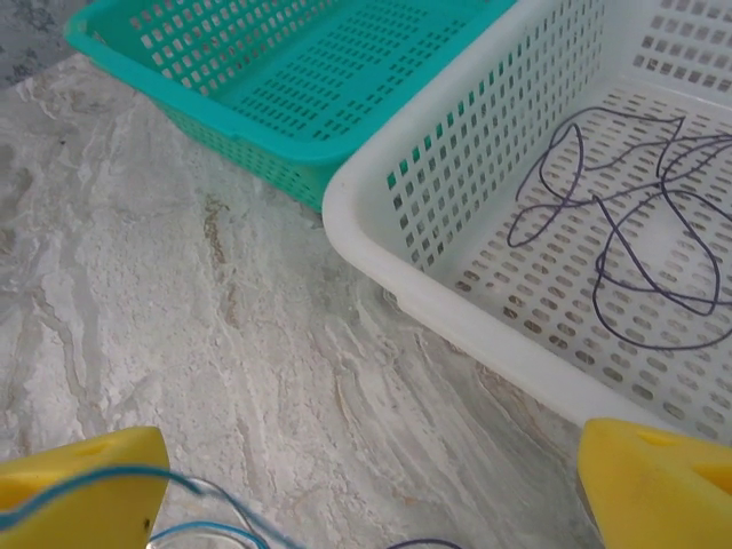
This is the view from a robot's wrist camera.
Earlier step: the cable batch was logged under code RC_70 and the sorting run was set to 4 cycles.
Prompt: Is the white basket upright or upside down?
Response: It is upright

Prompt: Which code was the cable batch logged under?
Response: The cable batch was logged under code RC_70.

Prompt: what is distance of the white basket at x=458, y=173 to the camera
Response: 261 mm

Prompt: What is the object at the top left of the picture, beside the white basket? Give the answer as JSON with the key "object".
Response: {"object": "green plastic basket"}

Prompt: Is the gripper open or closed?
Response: Open, fingers apart

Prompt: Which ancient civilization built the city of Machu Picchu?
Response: Machu Picchu was built by the Inca.

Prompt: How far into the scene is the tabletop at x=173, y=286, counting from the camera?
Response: 309 mm

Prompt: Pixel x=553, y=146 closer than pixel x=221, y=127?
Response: no

